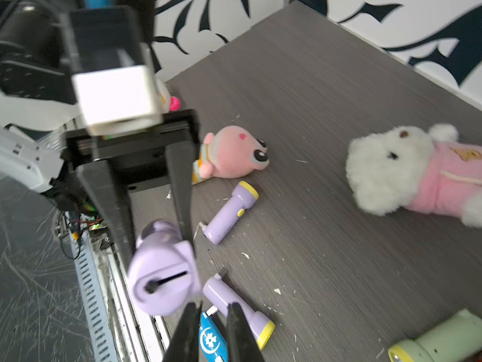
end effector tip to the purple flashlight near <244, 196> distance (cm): 36
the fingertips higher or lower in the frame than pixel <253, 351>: higher
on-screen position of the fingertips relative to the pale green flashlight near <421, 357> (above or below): above
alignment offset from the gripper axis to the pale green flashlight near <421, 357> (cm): 25 right, 23 down
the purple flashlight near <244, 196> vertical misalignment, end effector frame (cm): 15 down
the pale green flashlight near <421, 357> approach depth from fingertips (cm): 11
